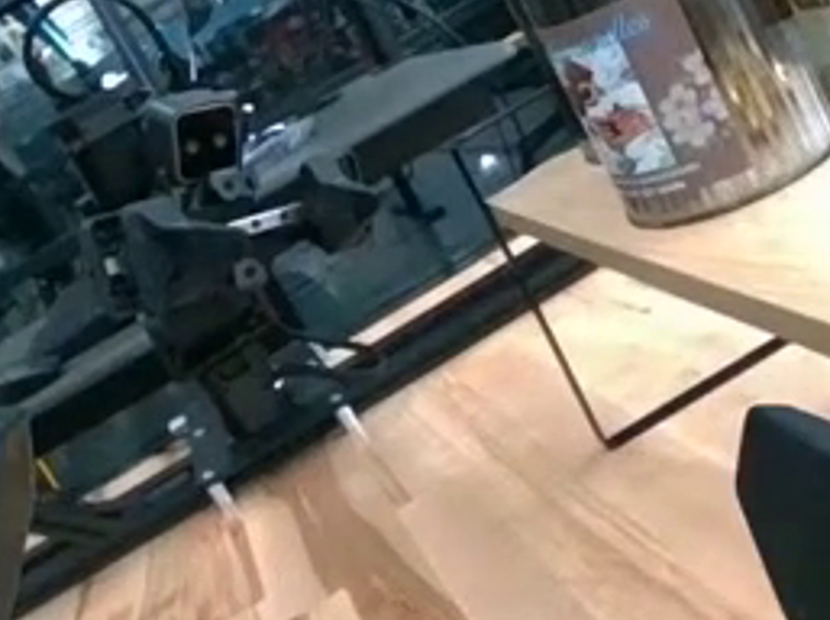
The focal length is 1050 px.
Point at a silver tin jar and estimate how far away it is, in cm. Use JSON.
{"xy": [657, 17], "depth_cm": 32.0}
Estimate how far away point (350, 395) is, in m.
0.793
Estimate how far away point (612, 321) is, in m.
0.697
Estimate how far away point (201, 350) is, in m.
0.778
